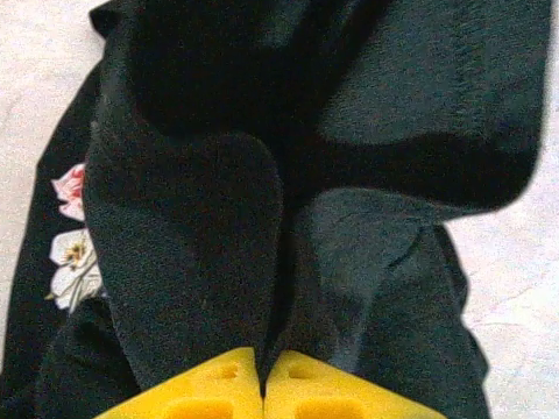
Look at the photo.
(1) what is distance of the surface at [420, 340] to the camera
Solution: 5.9 in.
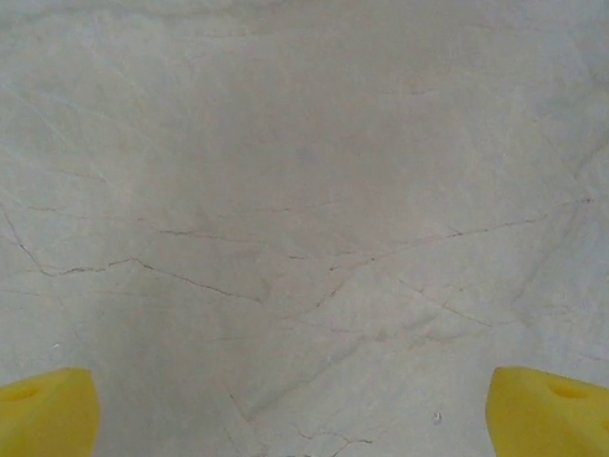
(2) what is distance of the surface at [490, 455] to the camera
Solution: 9.7 in.
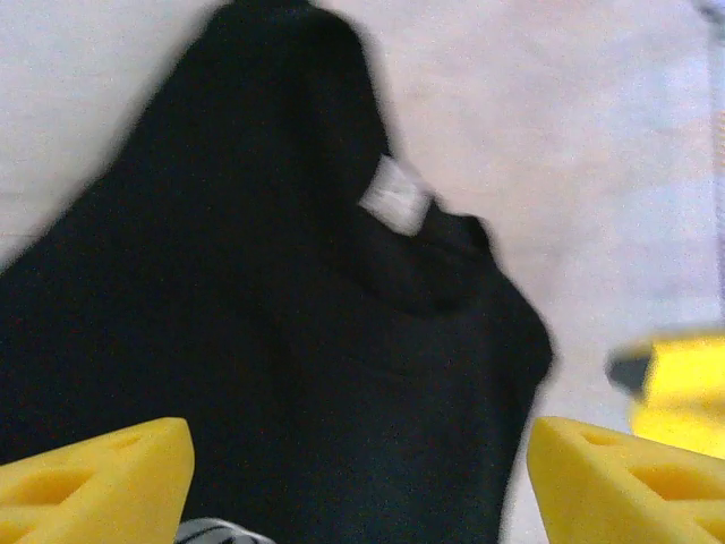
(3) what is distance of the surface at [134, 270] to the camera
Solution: 6.1 in.
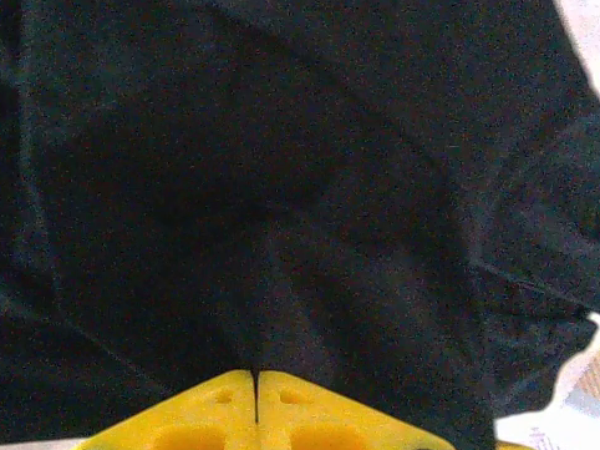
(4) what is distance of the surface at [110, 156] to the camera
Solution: 5.7 in.
